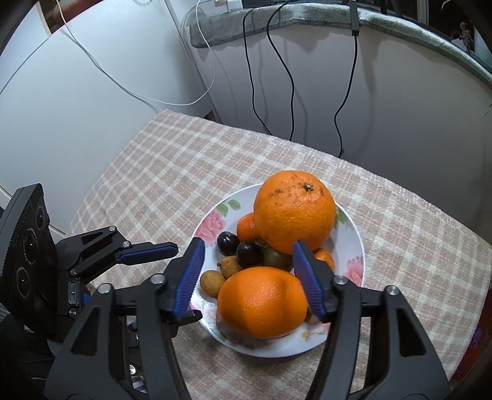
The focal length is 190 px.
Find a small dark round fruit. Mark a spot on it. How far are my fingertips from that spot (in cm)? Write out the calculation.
Where the fingertips would meet: at (248, 246), depth ≈ 12.9 cm
Small dark round fruit: at (228, 242), depth ≈ 18.7 cm
Forward = object depth − fingertip depth = 18.7 − 12.9 = 5.8 cm
Right of the fingertips ≈ -2.1 cm
Down from the fingertips ≈ 1.2 cm
Straight-line distance = √(forward² + right² + down²) = √(5.8² + (-2.1)² + 1.2²) = 6.3 cm
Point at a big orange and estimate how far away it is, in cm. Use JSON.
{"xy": [262, 302], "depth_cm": 11.8}
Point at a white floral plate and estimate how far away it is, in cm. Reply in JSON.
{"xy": [344, 243], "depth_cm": 16.2}
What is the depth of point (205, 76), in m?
0.493
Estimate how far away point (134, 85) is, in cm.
36.2
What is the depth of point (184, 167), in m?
0.303
